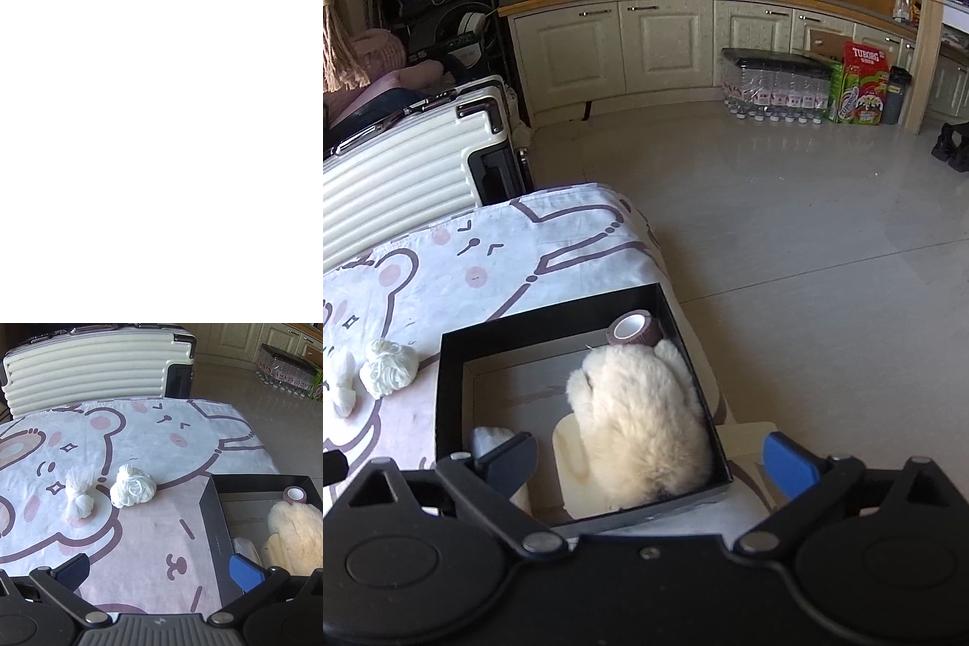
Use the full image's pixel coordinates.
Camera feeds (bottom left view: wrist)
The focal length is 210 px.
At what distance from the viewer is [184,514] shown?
1.052 feet

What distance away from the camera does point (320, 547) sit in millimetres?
223

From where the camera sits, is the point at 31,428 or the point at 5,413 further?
the point at 5,413

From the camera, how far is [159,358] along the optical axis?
17.23 inches

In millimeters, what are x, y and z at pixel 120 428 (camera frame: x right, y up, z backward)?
(-86, 119, -439)

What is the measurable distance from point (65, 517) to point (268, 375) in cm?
139.5

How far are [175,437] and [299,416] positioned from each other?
95.9 cm

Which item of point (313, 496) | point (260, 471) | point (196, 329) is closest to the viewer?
point (313, 496)

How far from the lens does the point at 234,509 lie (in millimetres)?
330

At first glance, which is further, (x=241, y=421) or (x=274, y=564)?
(x=241, y=421)

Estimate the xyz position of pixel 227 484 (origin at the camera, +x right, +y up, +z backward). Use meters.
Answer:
(0.097, 0.001, -0.303)

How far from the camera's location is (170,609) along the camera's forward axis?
234mm

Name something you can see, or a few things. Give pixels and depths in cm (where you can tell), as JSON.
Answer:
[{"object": "bear-print cloth", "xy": [146, 434], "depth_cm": 43.3}, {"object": "knotted white mesh pouch", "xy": [79, 495]}, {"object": "brown tape roll", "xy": [295, 494], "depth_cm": 31.3}, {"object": "white yarn ball", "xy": [133, 489], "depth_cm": 29.8}, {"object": "cream ribbed suitcase", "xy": [92, 372], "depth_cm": 43.1}, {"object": "white roll", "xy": [244, 547], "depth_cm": 25.1}]

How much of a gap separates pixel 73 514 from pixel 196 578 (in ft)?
0.633

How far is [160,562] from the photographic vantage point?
0.891 ft

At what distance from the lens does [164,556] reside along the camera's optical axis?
0.912ft

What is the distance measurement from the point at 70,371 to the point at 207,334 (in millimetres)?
1068

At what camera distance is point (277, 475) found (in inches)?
11.99
